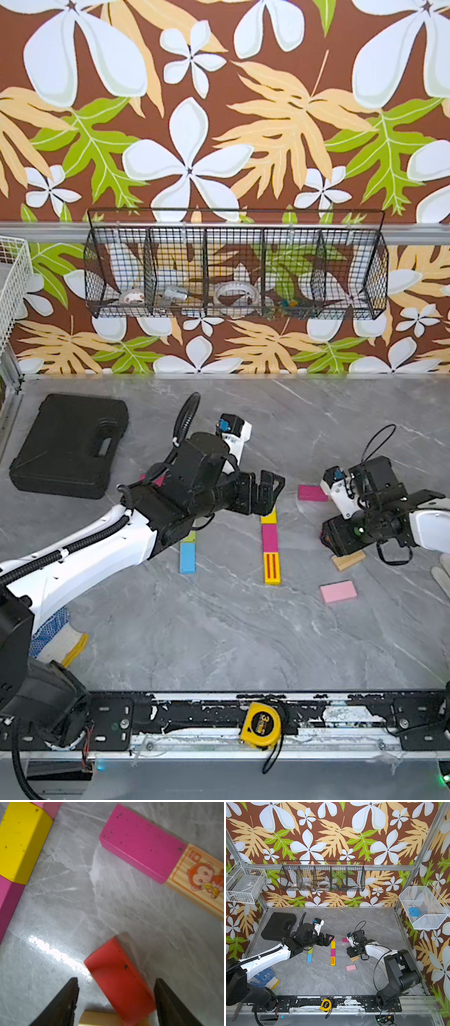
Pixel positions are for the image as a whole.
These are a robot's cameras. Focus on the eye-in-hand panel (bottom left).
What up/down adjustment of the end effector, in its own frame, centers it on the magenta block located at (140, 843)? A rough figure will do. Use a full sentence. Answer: Measured in the wrist cam image, the magenta block located at (140, 843)'s vertical distance from the end effector's aim line is 9cm up.
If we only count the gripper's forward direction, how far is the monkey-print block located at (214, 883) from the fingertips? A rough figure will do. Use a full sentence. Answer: Depth-wise, along the approach, the monkey-print block located at (214, 883) lies in front of the fingers by 3cm.
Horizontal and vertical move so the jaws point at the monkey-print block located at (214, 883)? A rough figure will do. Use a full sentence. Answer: The horizontal and vertical correction to target the monkey-print block located at (214, 883) is 7cm to the right and 7cm up.
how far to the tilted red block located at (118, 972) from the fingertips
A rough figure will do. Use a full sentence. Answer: The gap from the gripper tips to the tilted red block located at (118, 972) is around 1cm.
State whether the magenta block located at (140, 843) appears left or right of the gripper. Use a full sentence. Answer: Relative to the end effector, the magenta block located at (140, 843) falls on the right.
